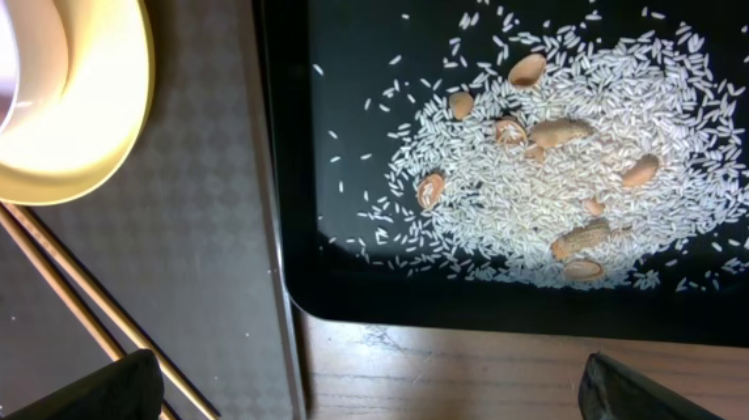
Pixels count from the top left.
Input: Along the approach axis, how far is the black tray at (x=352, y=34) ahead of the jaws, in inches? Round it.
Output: 7 inches
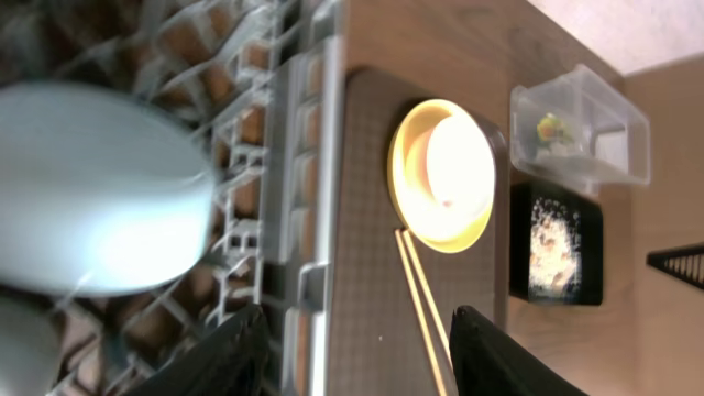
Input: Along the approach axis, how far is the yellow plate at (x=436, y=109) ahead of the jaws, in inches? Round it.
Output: 14 inches
